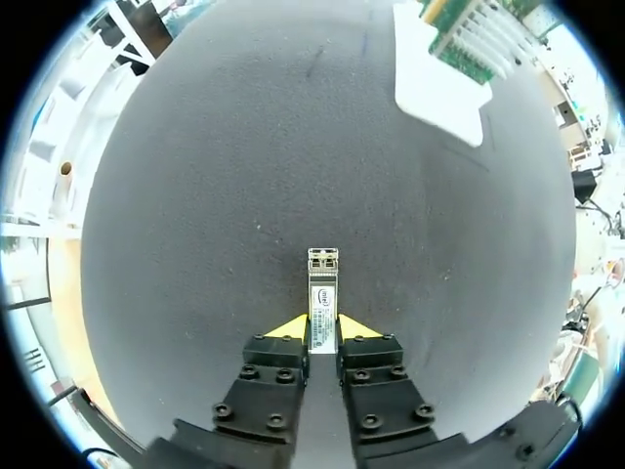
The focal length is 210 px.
From the lens, the optical module near [323, 297] is about 10.1 cm away.
Measured from the camera, the surface at [167, 327] is 9.9 cm away.
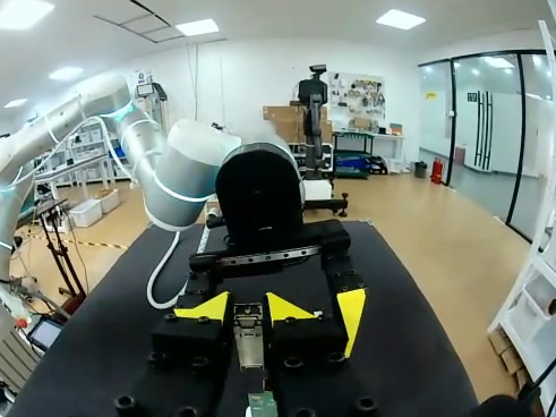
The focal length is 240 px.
From the lens, the optical module near [247, 335] is about 10.2 cm away.
Measured from the camera, the surface at [170, 88] is 370.0 cm away.
